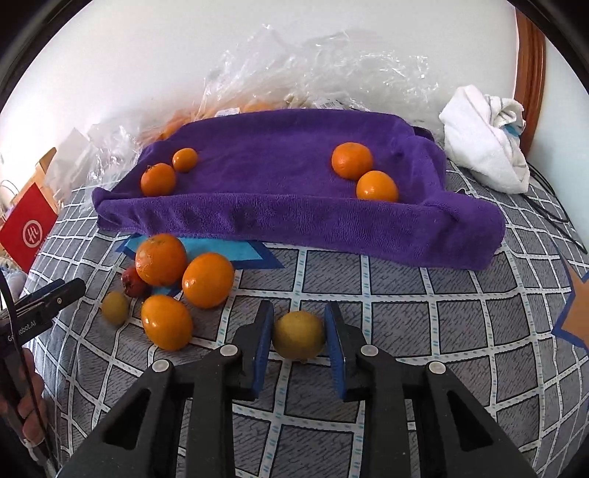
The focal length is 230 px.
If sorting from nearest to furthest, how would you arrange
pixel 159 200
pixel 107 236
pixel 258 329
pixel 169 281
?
1. pixel 258 329
2. pixel 169 281
3. pixel 159 200
4. pixel 107 236

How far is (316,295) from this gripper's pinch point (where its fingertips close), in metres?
0.015

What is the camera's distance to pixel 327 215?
0.141 metres

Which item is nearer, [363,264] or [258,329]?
[258,329]

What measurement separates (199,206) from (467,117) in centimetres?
32.0

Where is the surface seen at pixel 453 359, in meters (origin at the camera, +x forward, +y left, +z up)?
(0.098, -0.090, -0.064)

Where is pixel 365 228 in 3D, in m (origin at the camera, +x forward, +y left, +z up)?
(0.140, -0.042, 0.014)

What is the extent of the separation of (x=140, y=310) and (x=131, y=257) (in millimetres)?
64

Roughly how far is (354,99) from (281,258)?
273mm

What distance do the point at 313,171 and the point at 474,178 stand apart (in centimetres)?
20.6

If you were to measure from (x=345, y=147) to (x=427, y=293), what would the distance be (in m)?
0.144

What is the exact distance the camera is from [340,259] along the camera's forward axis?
15.2 cm

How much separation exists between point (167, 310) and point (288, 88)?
0.388 metres

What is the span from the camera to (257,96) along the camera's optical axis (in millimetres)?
329

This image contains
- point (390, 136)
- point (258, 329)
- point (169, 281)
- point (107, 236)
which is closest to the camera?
point (258, 329)

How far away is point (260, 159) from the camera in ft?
0.802

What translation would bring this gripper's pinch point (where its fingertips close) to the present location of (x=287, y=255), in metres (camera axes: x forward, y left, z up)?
(0.029, 0.009, 0.033)

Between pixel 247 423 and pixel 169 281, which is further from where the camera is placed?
pixel 169 281

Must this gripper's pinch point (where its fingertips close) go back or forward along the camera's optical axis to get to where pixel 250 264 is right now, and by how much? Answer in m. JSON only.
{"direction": "forward", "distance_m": 0.027}

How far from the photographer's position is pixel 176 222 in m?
0.169

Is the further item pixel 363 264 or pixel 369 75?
pixel 369 75

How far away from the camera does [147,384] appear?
0.052 meters

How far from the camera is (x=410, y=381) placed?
0.062 m

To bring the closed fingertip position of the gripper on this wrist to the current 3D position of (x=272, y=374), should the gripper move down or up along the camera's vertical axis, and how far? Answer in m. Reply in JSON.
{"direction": "down", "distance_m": 0.030}

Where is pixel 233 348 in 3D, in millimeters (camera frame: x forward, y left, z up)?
(77, 25, -37)

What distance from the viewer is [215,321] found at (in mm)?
131

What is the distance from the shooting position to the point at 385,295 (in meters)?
0.131
